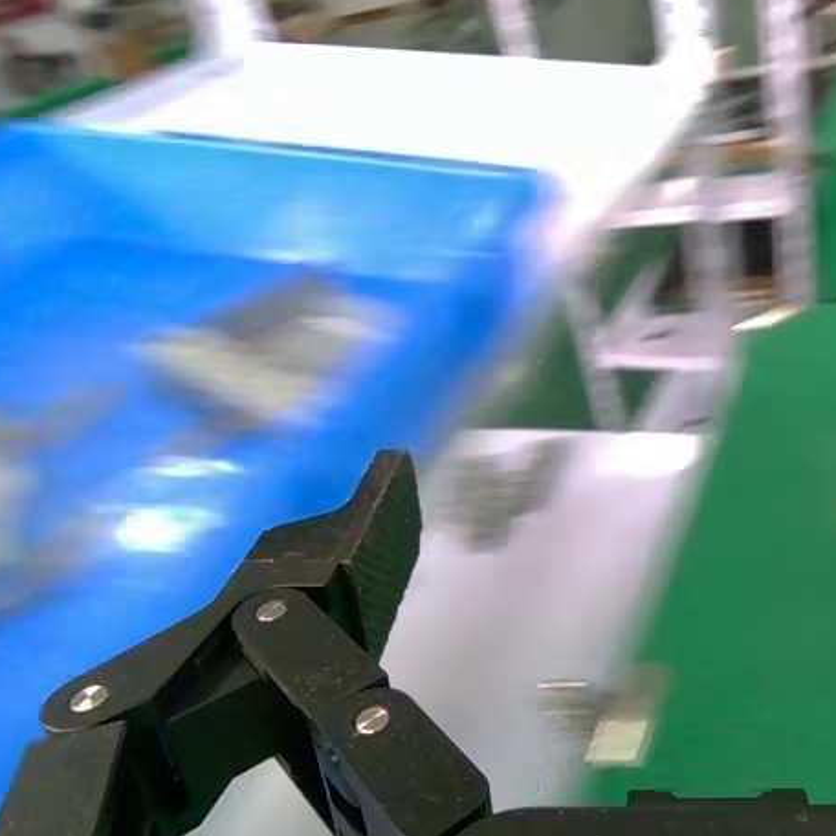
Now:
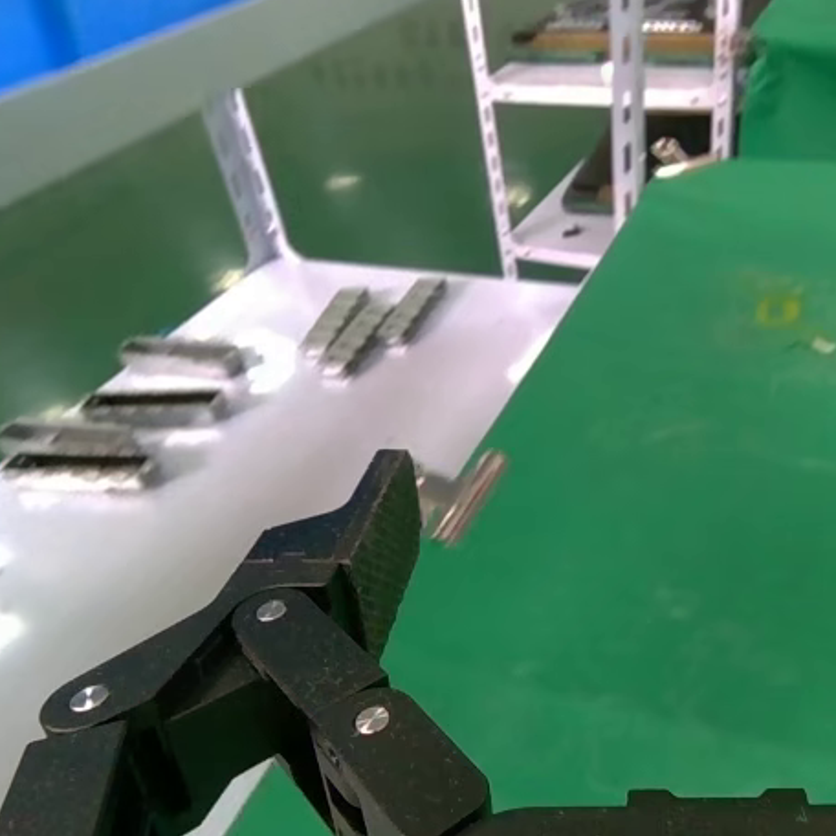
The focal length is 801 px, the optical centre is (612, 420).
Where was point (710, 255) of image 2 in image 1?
[817, 422]
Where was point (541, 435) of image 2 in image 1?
[689, 640]
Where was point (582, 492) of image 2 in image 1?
[736, 703]
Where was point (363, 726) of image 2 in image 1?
on the gripper
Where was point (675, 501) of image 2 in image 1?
[825, 709]
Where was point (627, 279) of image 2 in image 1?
[742, 455]
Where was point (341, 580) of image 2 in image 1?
on the gripper
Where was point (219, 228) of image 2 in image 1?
hidden
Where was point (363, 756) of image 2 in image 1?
on the gripper
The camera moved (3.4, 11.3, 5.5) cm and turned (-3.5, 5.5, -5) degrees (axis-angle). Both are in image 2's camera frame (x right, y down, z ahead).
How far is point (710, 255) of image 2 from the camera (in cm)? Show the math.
Match in image 1: (817, 422)
Lens distortion: small
With the camera's turn undone = (817, 422) rotated by (3.5, -5.5, 5) degrees = (738, 388)
Shift in y = 388 - 255 = 133 px
Pixels from centre = 388 - 420 = -32 px
Depth = (focal length × move down - pixels from centre × move ahead) / shift = (801 × 11.3 - (-32) × 5.5) / 133 = (9051.3 - (-176)) / 133 = 9227.3 / 133 = 69.4 cm
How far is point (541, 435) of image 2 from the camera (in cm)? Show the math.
Match in image 1: (689, 640)
Lens distortion: small
With the camera's turn undone = (689, 640) rotated by (3.5, -5.5, 5) degrees = (594, 590)
Shift in y = 590 - 435 = 155 px
Pixels from centre = 590 - 420 = 170 px
Depth = (focal length × move down - pixels from centre × move ahead) / shift = (801 × 11.3 - 170 × 5.5) / 155 = (9051.3 - 935) / 155 = 8116.3 / 155 = 52.4 cm
